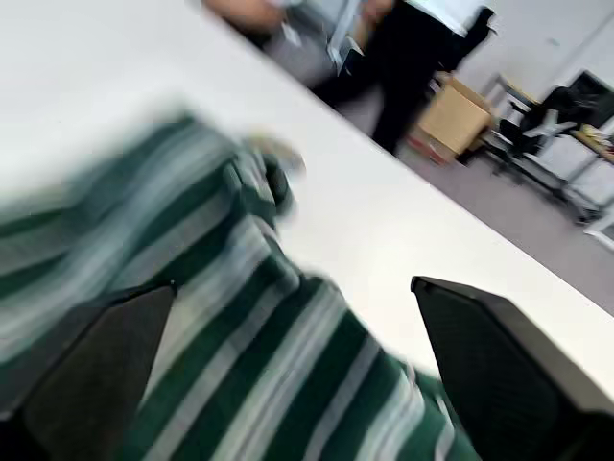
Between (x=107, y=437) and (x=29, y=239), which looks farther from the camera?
(x=29, y=239)

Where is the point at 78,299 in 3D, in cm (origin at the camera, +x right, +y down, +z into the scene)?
(-8.0, 1.6, 10.3)

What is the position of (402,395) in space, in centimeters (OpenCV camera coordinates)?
(4.0, 5.7, 11.8)

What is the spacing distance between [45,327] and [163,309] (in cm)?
4.4

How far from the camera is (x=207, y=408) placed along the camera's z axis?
97 millimetres

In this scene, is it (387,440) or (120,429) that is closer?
(120,429)

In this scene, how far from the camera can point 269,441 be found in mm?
97

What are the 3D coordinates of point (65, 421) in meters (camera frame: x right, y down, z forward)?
(-0.043, 0.031, 0.052)

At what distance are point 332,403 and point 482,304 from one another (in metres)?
0.070

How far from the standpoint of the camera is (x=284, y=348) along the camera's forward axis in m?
0.116

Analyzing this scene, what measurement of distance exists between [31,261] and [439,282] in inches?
5.55

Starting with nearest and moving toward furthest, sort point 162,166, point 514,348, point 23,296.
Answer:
point 514,348 → point 23,296 → point 162,166

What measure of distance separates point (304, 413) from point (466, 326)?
0.218 ft

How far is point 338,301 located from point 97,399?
9.5 cm

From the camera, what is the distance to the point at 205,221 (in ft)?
0.445

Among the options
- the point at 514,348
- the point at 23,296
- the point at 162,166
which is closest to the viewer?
the point at 514,348

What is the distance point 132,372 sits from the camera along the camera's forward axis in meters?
0.076

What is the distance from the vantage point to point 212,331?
4.45 inches

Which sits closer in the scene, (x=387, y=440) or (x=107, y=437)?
(x=107, y=437)

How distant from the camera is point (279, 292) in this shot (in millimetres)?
128

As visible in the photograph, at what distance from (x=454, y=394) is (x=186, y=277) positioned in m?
0.103

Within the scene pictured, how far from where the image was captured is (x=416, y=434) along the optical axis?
0.366 ft

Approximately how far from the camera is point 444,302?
82 mm
